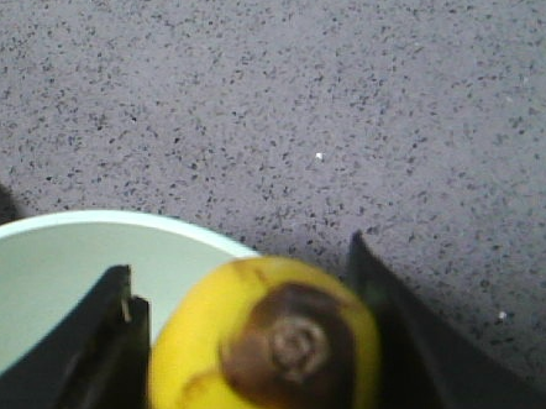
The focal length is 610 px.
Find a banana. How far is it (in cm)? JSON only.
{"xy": [264, 362], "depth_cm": 7.9}
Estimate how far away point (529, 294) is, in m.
0.22
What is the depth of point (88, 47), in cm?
32.1
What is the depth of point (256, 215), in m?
0.26
